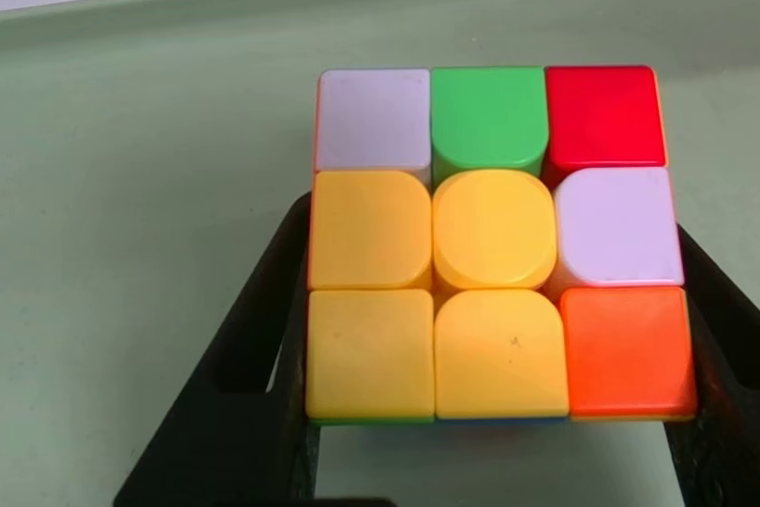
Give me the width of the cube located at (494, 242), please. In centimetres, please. 2.0 centimetres.
